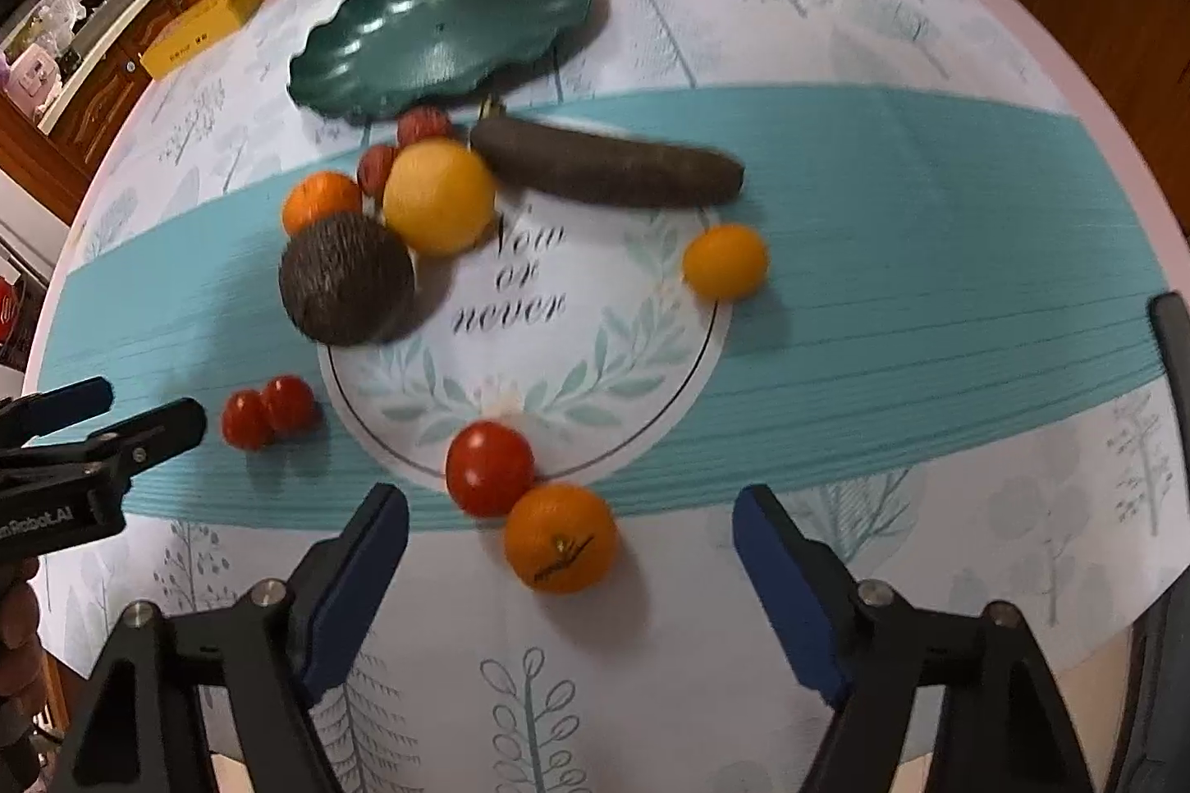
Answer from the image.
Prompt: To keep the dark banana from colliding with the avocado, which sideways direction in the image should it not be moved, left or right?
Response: Left.

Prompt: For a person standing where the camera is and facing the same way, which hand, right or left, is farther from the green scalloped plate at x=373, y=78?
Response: Right.

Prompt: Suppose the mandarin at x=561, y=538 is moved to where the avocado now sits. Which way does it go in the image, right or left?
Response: Left.

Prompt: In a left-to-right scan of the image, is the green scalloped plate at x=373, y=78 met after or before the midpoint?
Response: Before.

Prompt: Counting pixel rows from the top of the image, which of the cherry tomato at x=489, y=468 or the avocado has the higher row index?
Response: The cherry tomato.

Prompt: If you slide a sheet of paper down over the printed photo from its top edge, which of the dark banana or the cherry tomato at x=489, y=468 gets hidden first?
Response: The dark banana.

